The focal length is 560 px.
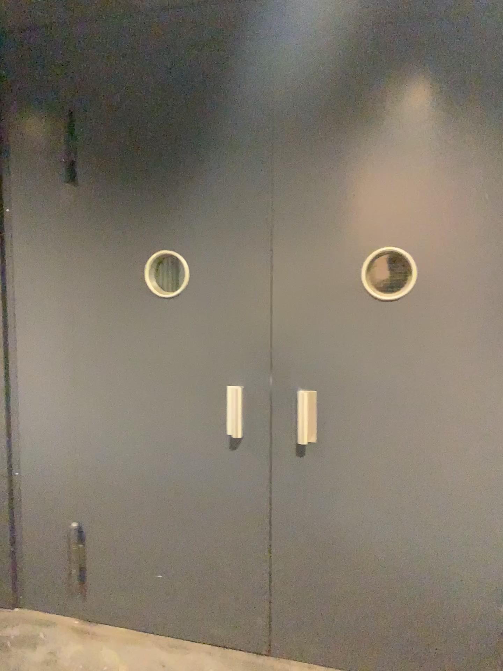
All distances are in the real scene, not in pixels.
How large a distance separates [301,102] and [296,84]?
0.24 ft

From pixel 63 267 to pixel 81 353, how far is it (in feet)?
1.26

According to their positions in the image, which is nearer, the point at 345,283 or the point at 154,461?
the point at 345,283

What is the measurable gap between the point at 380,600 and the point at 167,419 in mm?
1089

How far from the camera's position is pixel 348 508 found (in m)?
2.15

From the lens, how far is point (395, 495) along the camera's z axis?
2.09 m

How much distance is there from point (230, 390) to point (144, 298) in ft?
1.73

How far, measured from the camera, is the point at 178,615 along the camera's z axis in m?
2.38

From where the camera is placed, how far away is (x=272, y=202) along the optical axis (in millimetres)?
2135

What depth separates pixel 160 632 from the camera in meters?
2.42

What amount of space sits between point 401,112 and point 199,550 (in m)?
1.88

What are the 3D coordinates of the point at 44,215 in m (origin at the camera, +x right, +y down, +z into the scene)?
(-0.90, -0.51, 2.42)

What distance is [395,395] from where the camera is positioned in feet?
6.78

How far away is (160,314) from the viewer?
90.6 inches

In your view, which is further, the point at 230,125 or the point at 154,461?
the point at 154,461

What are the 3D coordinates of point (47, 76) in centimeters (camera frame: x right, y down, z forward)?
(-87, -109, 237)

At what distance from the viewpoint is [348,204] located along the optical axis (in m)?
2.06

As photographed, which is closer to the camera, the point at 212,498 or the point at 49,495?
the point at 212,498

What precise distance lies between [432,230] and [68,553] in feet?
6.82

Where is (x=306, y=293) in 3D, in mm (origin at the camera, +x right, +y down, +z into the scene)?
(206, -152, 2129)

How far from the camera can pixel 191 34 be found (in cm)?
218

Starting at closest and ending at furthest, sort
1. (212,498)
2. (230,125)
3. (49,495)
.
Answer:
(230,125) < (212,498) < (49,495)

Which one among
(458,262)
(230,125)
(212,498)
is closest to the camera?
(458,262)
